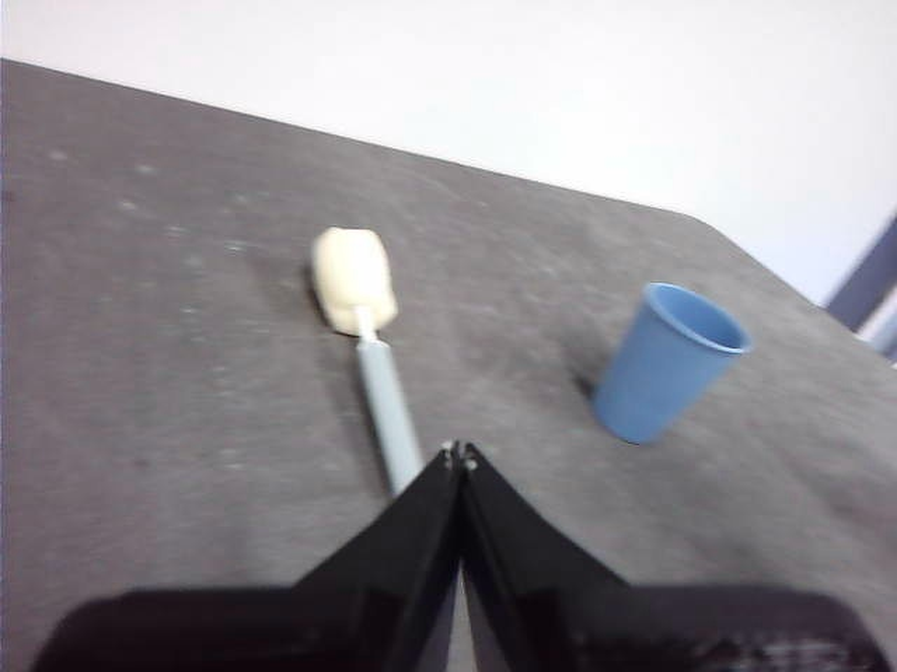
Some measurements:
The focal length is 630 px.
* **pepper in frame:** false
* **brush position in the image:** <367, 352>
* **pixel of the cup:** <669, 361>
